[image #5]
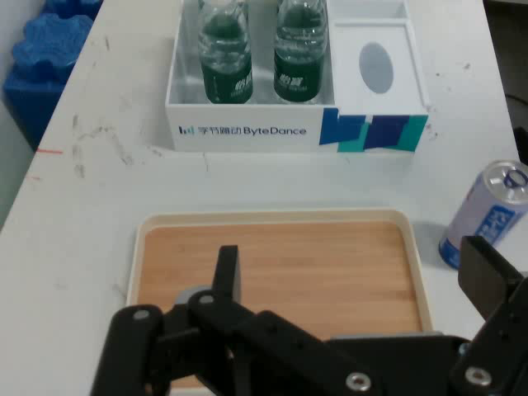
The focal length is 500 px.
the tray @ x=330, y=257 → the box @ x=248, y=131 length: 17.2 centimeters.
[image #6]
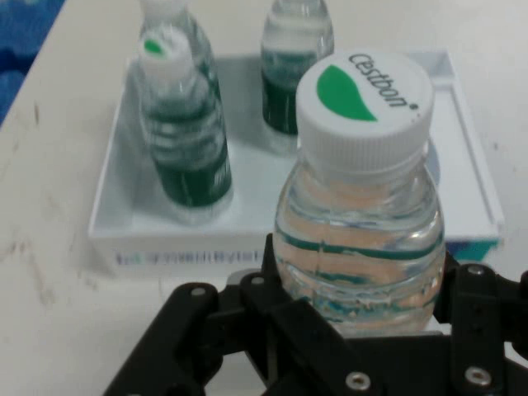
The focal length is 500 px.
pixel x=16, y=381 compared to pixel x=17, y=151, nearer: Pixel x=16, y=381.
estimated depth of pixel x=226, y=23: 60.0 centimeters.
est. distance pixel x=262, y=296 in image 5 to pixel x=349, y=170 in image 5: 18.6 centimeters.
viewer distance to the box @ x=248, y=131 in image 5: 56.4 centimeters.
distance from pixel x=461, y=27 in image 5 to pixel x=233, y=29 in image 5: 37.8 centimeters.
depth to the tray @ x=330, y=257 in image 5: 49.5 centimeters.
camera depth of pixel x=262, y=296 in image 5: 47.2 centimeters.
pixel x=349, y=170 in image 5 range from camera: 56.9 centimeters.
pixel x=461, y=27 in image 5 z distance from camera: 71.7 centimeters.
